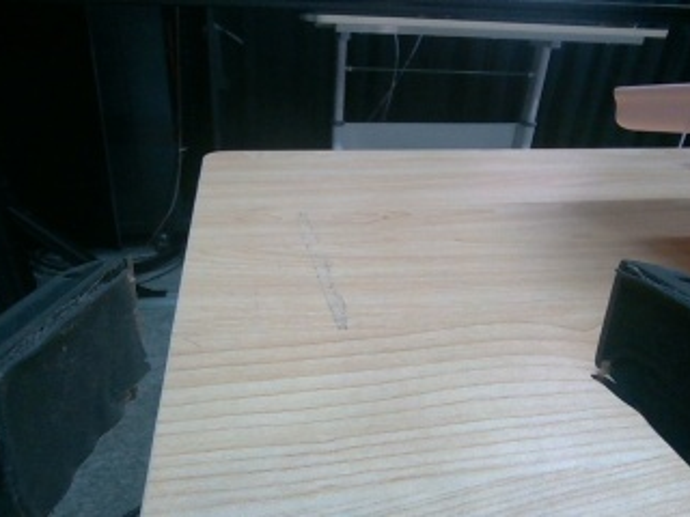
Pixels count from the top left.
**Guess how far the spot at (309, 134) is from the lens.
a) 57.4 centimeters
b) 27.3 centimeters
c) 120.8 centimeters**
c

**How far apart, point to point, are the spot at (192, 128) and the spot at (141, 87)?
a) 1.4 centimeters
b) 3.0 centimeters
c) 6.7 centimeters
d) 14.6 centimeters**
d

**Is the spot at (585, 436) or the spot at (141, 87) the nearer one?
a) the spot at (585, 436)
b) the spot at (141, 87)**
a

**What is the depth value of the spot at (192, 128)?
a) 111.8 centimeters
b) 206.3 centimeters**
a

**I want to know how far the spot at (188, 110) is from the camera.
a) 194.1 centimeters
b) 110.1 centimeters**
b

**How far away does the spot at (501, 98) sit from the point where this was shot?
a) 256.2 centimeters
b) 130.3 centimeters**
b

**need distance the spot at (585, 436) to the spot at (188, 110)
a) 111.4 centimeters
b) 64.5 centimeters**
a

